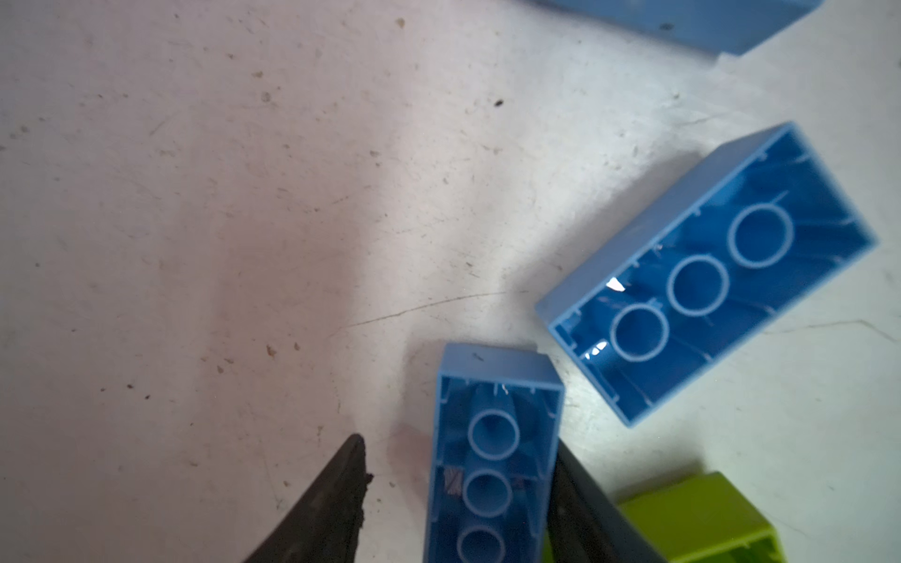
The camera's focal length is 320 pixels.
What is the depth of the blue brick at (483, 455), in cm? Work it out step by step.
Actual size: about 3.1 cm
Opposite edges: (432, 452), (554, 461)
Apparent size = sqrt((554 - 432)^2 + (461 - 452)^2) = 122 px
Distance from the camera = focal length * actual size / apparent size = 320 * 3.1 / 122 = 8.1 cm
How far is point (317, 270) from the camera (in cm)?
10.2
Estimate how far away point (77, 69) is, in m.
0.098
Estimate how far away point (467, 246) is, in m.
0.097
